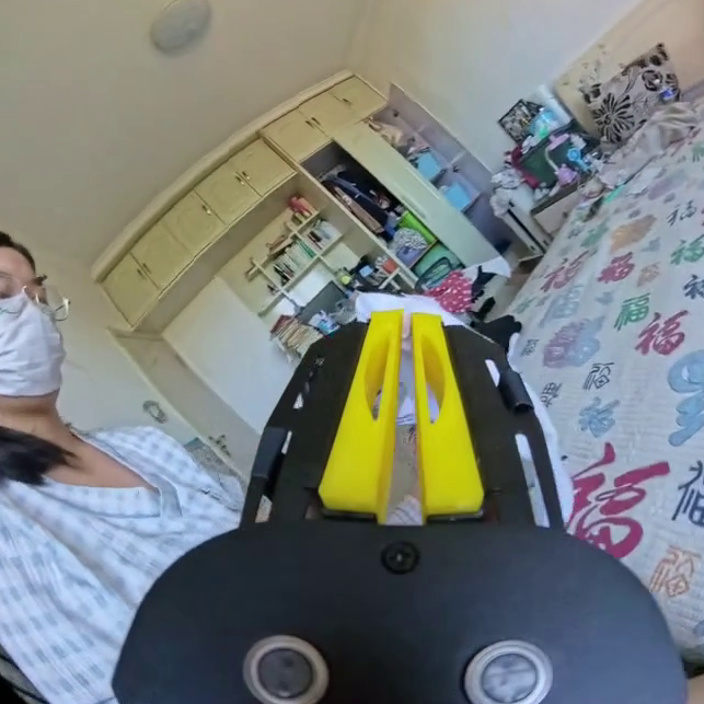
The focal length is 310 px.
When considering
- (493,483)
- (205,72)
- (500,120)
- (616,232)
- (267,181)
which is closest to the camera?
(493,483)

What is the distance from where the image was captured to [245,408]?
2.929 metres

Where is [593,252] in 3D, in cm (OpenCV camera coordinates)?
(76.2, -30.6, 74.5)

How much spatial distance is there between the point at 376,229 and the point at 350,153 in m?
0.760

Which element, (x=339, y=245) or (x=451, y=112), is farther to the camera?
(x=339, y=245)

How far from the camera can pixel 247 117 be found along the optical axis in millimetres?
2188

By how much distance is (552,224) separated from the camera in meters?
1.654

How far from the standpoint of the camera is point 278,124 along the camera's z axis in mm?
2345

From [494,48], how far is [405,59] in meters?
0.901

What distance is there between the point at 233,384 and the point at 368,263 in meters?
1.739

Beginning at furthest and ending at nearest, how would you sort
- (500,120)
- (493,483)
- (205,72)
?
(500,120)
(205,72)
(493,483)

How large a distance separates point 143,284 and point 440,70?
3082 mm

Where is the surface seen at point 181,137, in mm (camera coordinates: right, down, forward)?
(-1407, -1591, 1860)

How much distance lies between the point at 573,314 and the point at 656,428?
1.468ft

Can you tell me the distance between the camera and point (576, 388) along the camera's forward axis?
1.585ft

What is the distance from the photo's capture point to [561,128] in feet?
4.237

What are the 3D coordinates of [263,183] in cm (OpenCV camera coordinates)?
(-82.7, -144.9, 242.8)

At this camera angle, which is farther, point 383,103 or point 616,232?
point 383,103

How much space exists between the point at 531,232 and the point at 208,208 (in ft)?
8.779

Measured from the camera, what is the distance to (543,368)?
623 mm

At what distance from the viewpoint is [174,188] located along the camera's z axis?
2228mm

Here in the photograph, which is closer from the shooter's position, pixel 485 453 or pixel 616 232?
pixel 485 453

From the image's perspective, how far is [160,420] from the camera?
178.3cm
